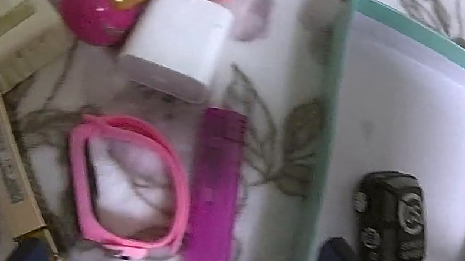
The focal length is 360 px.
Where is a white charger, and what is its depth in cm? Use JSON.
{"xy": [177, 45], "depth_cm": 15.3}
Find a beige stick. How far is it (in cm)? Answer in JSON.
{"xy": [12, 174], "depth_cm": 14.0}
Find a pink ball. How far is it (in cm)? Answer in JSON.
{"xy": [100, 3], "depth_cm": 14.7}
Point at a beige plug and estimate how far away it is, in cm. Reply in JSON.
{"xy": [6, 39], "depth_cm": 14.2}
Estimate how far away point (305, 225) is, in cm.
15.1
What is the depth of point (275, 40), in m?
0.189
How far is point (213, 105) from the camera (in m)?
0.176
